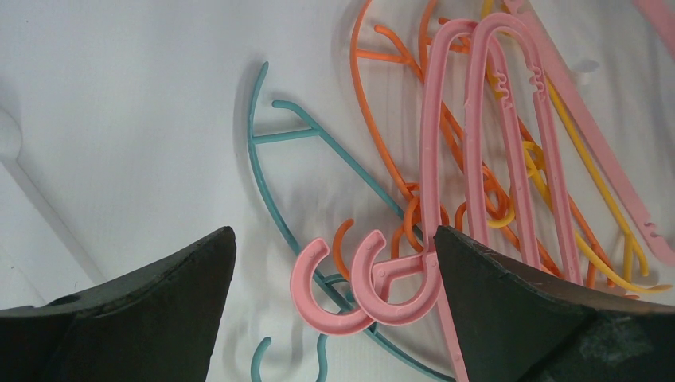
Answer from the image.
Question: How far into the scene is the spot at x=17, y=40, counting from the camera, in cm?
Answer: 26.3

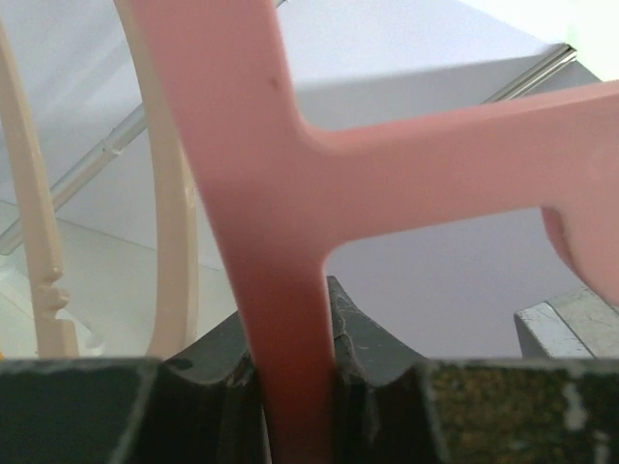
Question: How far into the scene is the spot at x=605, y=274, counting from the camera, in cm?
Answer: 7.3

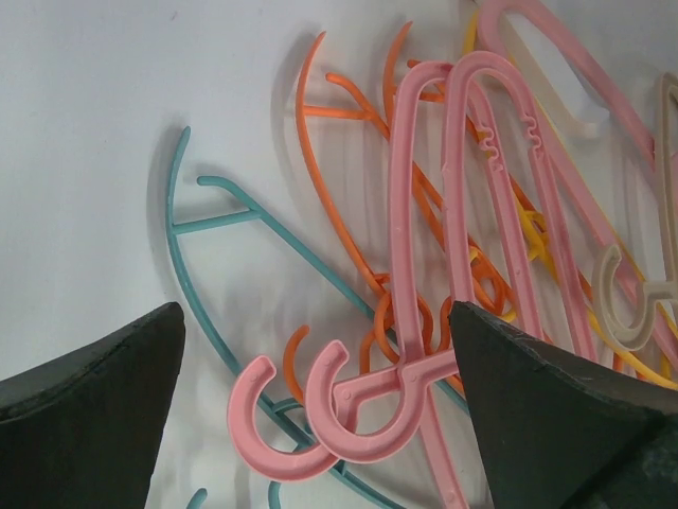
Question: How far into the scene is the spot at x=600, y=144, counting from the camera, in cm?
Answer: 42.6

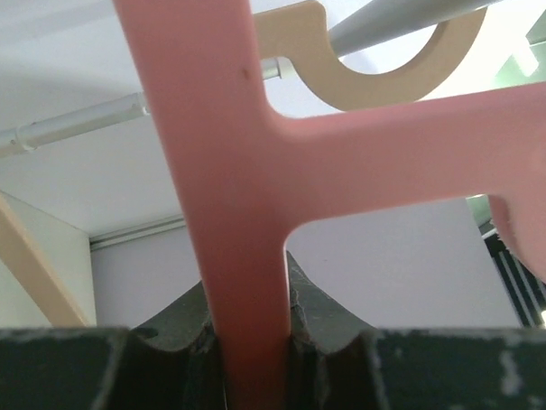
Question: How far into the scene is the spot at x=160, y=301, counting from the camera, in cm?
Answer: 94.8

